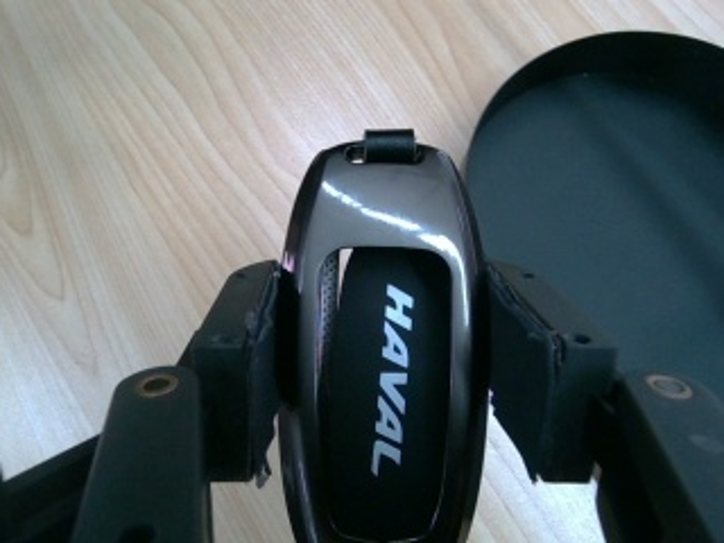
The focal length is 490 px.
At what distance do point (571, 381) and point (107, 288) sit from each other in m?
0.217

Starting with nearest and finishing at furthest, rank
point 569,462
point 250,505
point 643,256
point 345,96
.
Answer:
1. point 569,462
2. point 250,505
3. point 643,256
4. point 345,96

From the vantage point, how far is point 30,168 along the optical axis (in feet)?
0.794

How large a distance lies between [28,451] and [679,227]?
0.311 m

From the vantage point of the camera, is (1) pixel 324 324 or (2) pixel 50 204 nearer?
(1) pixel 324 324

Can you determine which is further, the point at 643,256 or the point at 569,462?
the point at 643,256

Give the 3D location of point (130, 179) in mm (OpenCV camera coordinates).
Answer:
(-116, -46, 241)

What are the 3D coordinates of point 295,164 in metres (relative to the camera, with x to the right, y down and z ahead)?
(-0.033, -0.053, 0.242)

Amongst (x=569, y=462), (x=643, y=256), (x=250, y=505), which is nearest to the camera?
(x=569, y=462)

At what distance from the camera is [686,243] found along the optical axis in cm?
23.1

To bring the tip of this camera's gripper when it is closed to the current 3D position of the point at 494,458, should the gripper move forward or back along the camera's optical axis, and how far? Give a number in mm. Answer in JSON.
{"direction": "forward", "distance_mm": 96}

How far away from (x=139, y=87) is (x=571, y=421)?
263mm

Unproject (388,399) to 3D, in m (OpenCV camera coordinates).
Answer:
(0.005, 0.022, 0.087)

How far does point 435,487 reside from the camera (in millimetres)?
87

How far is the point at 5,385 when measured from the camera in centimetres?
21.6

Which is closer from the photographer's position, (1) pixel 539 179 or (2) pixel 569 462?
(2) pixel 569 462

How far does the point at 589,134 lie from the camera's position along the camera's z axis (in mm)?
244

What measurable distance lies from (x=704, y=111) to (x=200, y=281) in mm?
256

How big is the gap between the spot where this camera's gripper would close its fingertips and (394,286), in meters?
0.025

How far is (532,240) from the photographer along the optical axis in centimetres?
23.1

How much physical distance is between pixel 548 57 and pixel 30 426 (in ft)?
0.942

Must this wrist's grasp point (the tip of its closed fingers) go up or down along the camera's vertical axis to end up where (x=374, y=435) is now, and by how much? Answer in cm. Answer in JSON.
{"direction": "down", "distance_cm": 2.3}

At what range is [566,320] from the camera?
0.076 meters

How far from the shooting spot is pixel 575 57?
237mm

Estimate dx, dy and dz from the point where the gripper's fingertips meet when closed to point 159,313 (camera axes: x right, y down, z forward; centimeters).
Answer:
(-9.7, 1.3, 11.1)

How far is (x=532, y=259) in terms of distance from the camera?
22.9cm
